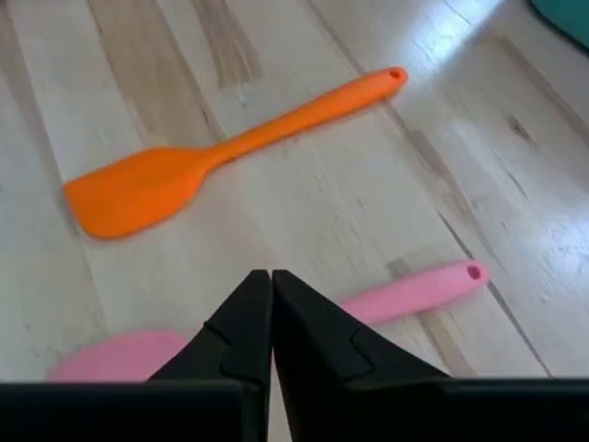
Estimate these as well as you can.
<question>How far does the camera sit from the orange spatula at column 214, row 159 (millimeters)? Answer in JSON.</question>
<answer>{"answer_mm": 224}</answer>
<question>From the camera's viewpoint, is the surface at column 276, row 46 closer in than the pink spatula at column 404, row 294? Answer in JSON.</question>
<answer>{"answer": false}</answer>
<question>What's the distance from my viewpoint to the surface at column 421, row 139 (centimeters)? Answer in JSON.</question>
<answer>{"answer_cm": 26.5}</answer>
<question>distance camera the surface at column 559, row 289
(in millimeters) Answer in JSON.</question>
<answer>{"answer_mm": 240}</answer>
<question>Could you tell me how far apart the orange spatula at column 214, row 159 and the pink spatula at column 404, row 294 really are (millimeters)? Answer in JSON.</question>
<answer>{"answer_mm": 113}</answer>
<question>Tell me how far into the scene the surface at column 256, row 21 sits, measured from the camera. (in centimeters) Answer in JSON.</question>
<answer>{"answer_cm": 28.2}</answer>
